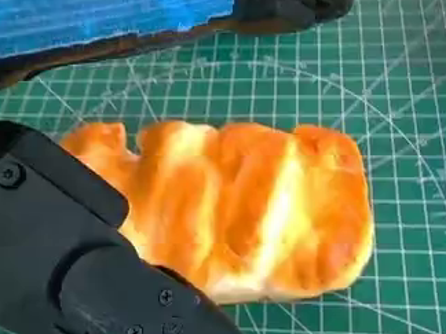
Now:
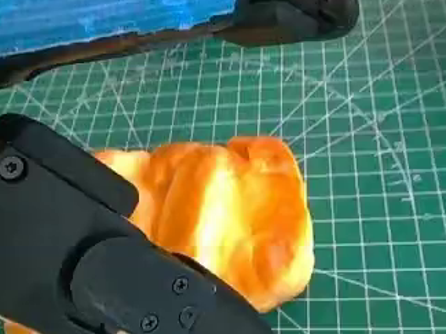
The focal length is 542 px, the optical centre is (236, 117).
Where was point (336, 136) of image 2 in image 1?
[377, 158]
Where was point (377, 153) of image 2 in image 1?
[419, 180]
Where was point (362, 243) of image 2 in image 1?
[405, 278]
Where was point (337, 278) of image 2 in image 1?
[381, 313]
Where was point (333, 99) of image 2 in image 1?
[374, 117]
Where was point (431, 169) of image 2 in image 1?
out of view
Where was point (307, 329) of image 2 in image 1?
out of view
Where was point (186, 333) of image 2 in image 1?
on the gripper
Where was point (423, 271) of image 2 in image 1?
out of view
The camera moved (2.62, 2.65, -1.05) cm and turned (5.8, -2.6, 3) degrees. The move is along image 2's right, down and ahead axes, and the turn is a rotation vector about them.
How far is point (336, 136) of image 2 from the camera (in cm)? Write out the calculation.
Same point in image 1: (377, 158)
Lens distortion: small
Corrected for the turn = (377, 158) rotated by (-5.8, 2.6, -3) degrees = (409, 206)
Shift in x = 409 − 336 = 73 px
Pixels from centre = 409 − 236 = 173 px
Depth = (focal length × move right − pixels from centre × move ahead) ÷ shift = (542 × 2.62 − 173 × (-1.05)) ÷ 73 = (1420.04 − (-181.65)) ÷ 73 = 1601.69 ÷ 73 = 21.9 cm
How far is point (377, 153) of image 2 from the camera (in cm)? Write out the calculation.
Same point in image 1: (419, 180)
Lens distortion: small
Corrected for the turn = (419, 180) rotated by (-5.8, 2.6, -3) degrees = (455, 227)
Shift in x = 455 − 377 = 78 px
Pixels from centre = 455 − 236 = 219 px
Depth = (focal length × move right − pixels from centre × move ahead) ÷ shift = (542 × 2.62 − 219 × (-1.05)) ÷ 78 = (1420.04 − (-229.95)) ÷ 78 = 1649.99 ÷ 78 = 21.2 cm
